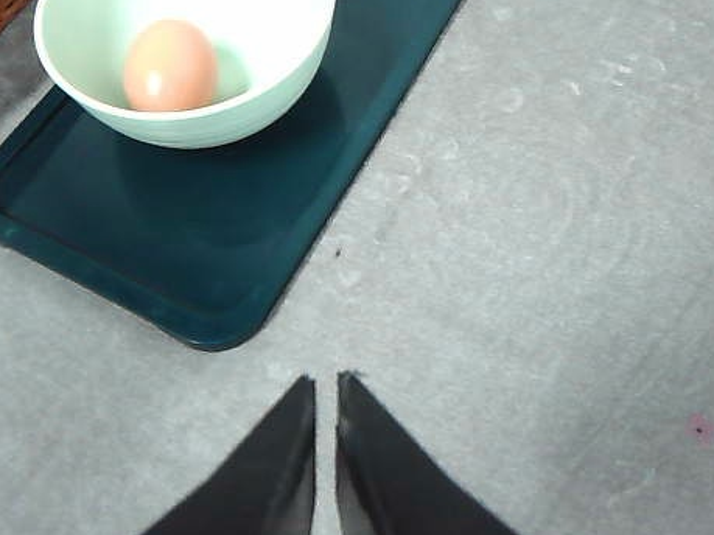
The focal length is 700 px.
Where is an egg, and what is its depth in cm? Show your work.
Location: (171, 64)
Edges: (125, 65), (215, 65)
Apparent size = 215 - 125 = 90 px
Physical size ≈ 4.0 cm
Distance from the camera = focal length · physical size / apparent size = 700 · 4.0 / 90 = 31.1 cm
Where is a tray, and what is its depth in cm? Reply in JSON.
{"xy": [192, 238], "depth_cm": 31.9}
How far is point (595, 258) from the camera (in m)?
0.305
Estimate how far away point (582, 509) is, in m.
0.260
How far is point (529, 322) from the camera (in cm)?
29.4
